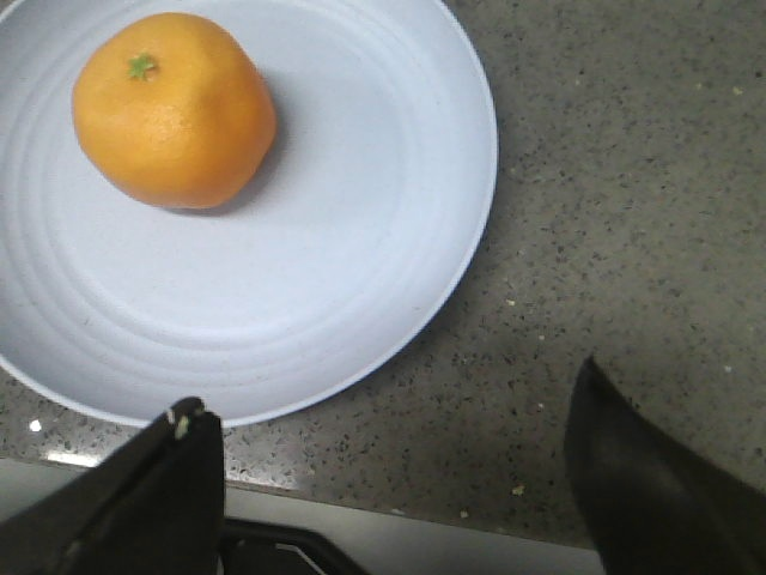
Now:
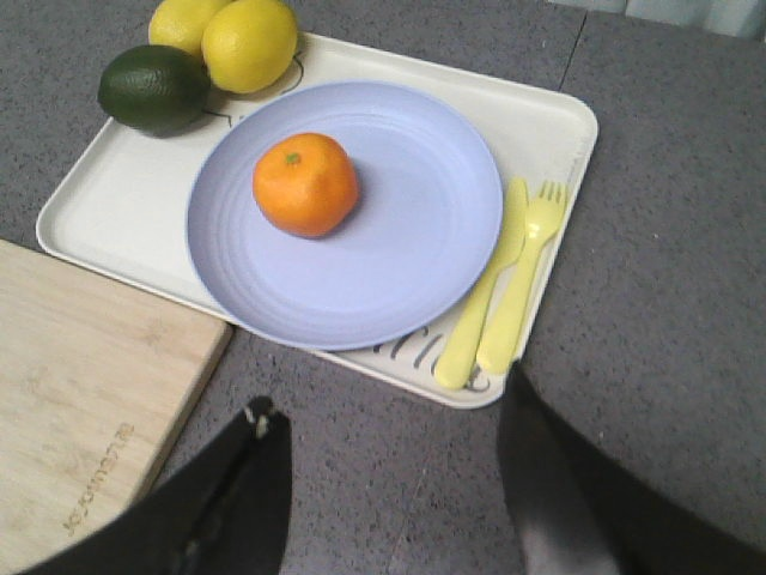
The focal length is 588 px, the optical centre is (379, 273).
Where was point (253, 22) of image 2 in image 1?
out of view
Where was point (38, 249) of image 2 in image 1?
out of view
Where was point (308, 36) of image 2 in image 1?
out of view
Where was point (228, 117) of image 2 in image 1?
out of view
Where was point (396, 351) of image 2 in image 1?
out of view
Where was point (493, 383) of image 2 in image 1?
out of view
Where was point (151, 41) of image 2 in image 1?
out of view
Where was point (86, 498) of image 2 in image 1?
out of view
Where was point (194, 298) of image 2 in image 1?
out of view
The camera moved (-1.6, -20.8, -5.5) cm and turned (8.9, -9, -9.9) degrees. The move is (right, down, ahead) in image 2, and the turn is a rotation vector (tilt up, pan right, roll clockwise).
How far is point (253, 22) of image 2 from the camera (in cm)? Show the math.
Same point in image 1: out of view, so can't triangulate
Estimated depth ≈ 46.1 cm
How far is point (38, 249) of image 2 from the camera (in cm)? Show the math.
Same point in image 1: out of view, so can't triangulate
Estimated depth ≈ 46.3 cm
